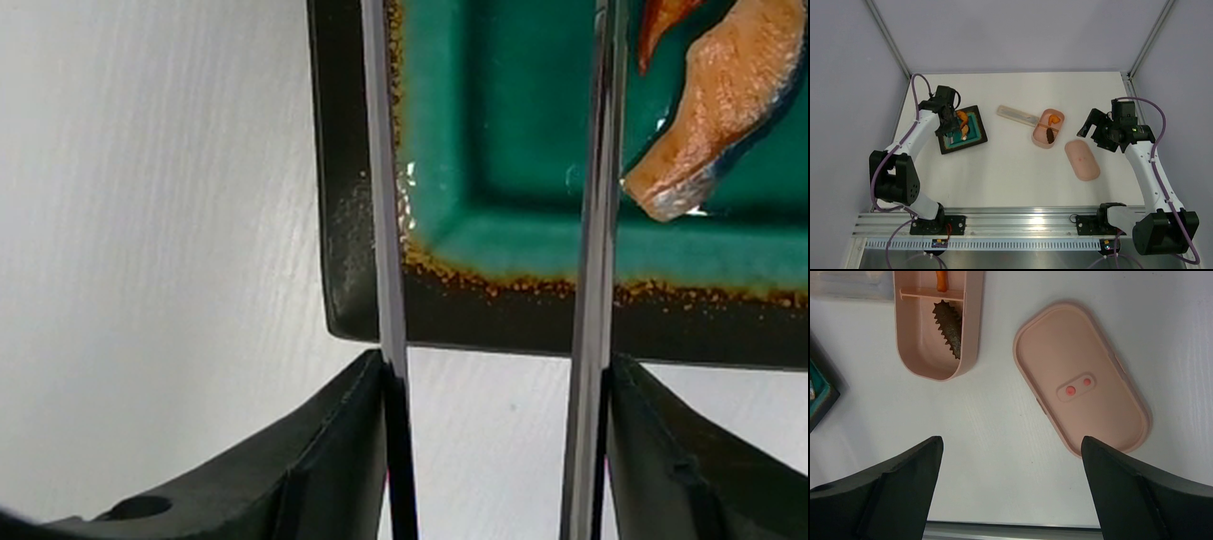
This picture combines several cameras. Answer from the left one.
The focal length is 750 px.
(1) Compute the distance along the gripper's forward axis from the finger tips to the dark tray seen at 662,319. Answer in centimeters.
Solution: 6.3
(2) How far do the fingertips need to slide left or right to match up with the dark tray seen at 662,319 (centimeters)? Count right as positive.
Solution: +5.0
